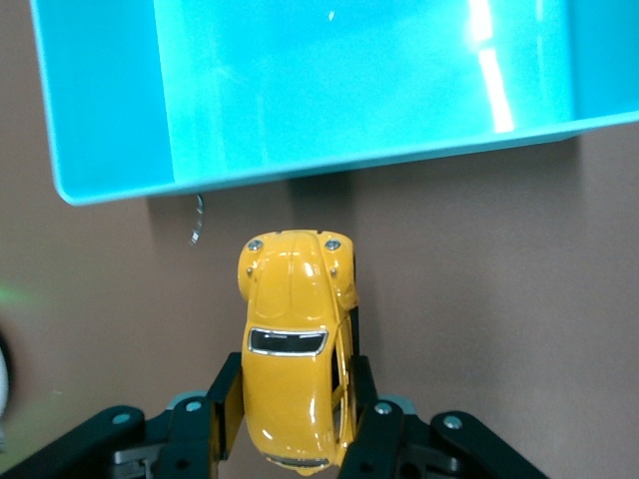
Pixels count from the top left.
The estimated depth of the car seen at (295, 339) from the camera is 14.3 cm.
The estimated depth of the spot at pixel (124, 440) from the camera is 10.4 cm.
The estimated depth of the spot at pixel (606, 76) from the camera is 19.6 cm.
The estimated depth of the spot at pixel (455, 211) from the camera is 26.2 cm.
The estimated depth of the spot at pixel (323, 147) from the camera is 28.8 cm.
